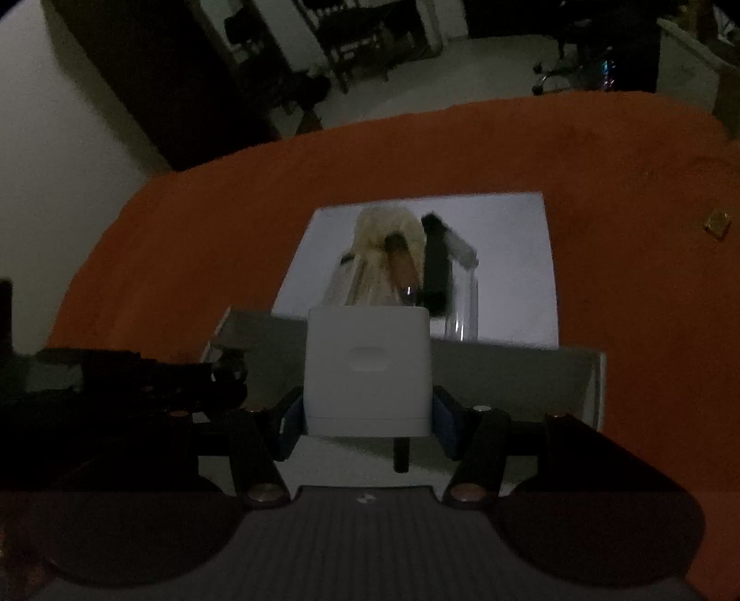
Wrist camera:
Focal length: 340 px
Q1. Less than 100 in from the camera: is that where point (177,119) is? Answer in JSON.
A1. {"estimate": true}

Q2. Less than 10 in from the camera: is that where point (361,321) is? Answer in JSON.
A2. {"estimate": true}

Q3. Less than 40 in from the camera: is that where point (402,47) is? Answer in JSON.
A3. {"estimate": false}

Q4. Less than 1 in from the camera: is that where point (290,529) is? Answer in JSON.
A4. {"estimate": false}

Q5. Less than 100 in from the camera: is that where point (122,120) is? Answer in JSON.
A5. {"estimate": true}

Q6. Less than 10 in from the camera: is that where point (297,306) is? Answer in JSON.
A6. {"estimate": false}

